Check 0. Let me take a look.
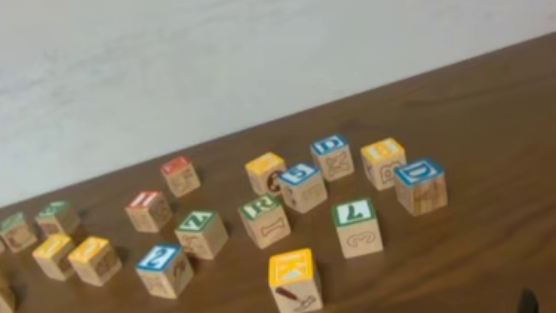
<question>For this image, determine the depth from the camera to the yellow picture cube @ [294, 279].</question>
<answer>About 31.4 cm</answer>
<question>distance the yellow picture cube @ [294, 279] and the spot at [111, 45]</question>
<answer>About 38.9 cm</answer>
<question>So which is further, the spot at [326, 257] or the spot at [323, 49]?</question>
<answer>The spot at [323, 49]</answer>
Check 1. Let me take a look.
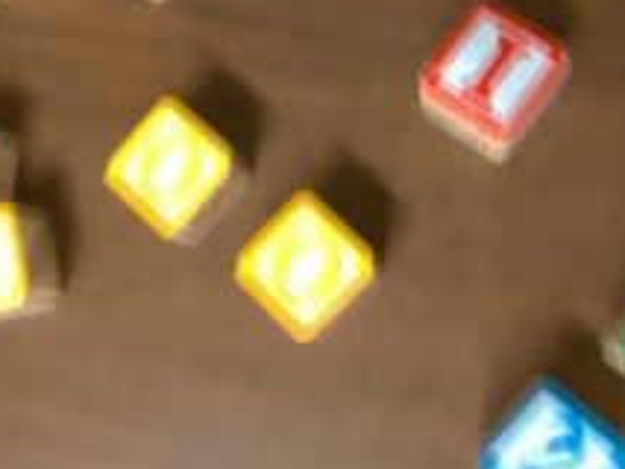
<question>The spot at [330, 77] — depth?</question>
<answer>About 31.0 cm</answer>
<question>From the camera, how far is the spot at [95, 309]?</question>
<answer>About 31.3 cm</answer>
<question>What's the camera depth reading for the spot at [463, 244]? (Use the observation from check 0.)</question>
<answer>About 34.3 cm</answer>
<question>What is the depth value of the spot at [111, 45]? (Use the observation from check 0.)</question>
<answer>About 56.8 cm</answer>
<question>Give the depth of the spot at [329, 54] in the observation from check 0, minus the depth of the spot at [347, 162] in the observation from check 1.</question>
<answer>29.7 cm</answer>
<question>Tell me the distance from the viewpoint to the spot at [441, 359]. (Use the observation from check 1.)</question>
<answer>About 29.8 cm</answer>
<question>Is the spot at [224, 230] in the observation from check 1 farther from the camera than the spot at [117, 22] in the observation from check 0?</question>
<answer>No</answer>
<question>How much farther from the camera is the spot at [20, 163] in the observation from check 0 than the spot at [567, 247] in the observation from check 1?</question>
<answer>31.9 cm</answer>
